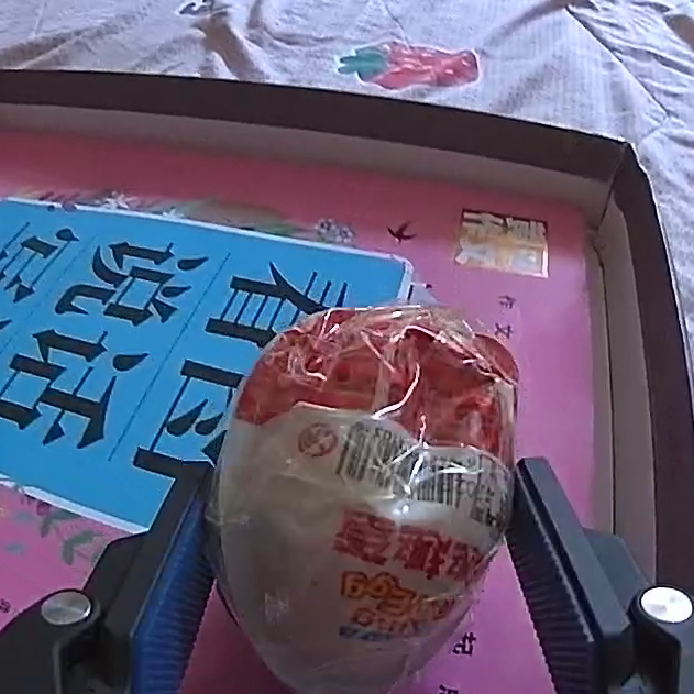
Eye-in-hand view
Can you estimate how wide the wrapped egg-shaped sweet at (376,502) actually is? Maybe 4.6 cm.
